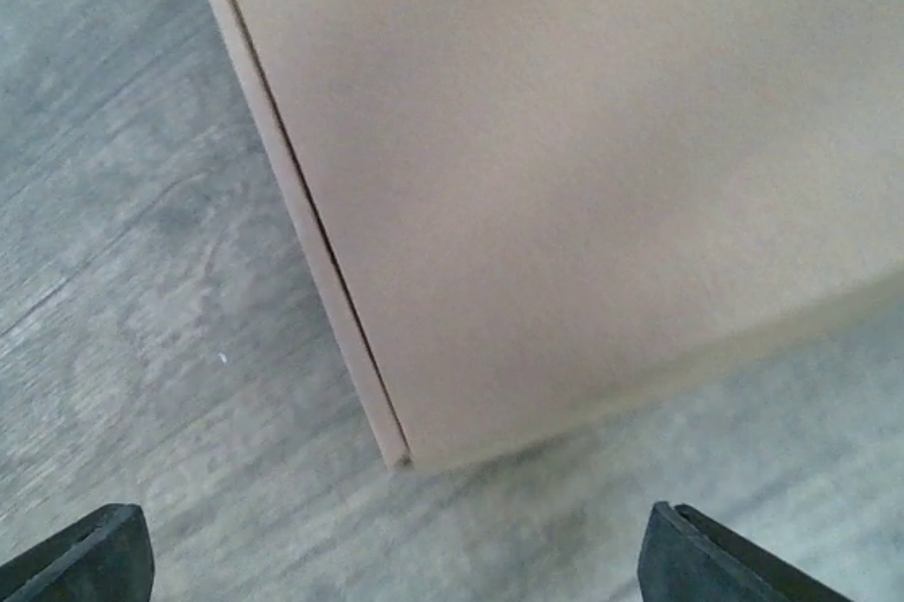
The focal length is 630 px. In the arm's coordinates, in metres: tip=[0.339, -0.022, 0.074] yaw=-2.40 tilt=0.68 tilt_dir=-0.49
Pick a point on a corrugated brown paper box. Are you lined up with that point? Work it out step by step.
Corrugated brown paper box: at (592, 162)
Spot straight below the gripper: (460, 506)
Gap right in the image ≈ 0.032 m
Gap up in the image ≈ 0.069 m
Image right, in the arm's axes = (cos(yaw), sin(yaw)) = (cos(-2.40), sin(-2.40)) = (-0.737, -0.675)
Image up, in the arm's axes = (-sin(yaw), cos(yaw)) = (0.675, -0.737)
Move = gap right × image right + gap up × image up = 0.032 × (-0.737, -0.675) + 0.069 × (0.675, -0.737) = (0.023, -0.072) m
New position = tip + move = (0.339, -0.022) + (0.023, -0.072) = (0.362, -0.094) m
Distance to move = √(0.023² + (-0.072)²) = 0.076 m
Lined up (within 0.02 m)? 0.076 ≥ 0.02, so no
